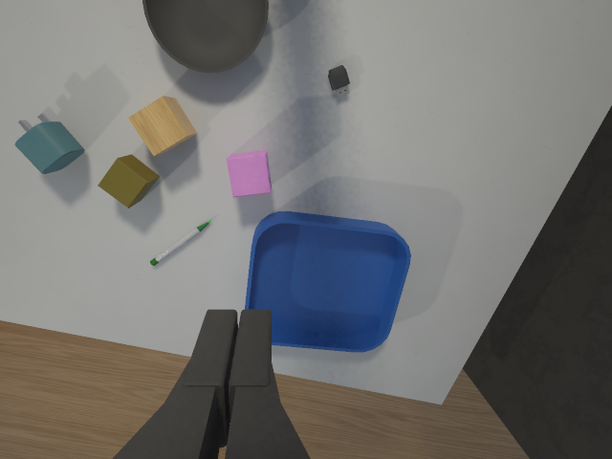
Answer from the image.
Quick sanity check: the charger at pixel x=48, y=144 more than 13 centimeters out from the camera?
Yes.
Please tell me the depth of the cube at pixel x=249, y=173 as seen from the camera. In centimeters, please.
34.3
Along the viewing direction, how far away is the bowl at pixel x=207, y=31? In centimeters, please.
32.7
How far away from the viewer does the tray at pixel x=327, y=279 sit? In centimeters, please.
44.2
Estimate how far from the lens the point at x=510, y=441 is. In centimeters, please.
172.2
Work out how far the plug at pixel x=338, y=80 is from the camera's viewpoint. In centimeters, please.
35.3
